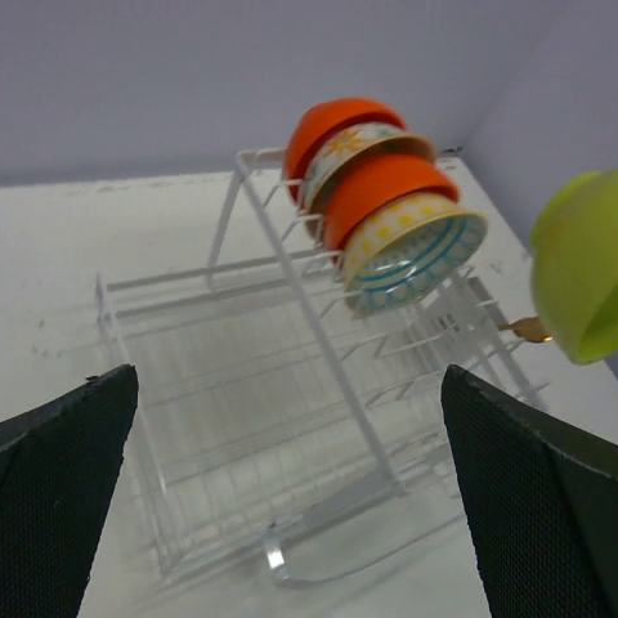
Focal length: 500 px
For alignment with the lime-green bowl located at (609, 273), what lateral step should the arm take?
Answer: 129 millimeters to the right.
How far laterally do the gripper fingers have to travel to be aligned with the patterned bowl located at (412, 267)?
Answer: 96 millimeters to the right.
what depth is the patterned bowl located at (412, 267) at
Answer: Approx. 425 millimeters.
How far is the lime-green bowl located at (609, 273) from where the picture was taken?
Answer: Approx. 201 millimeters.
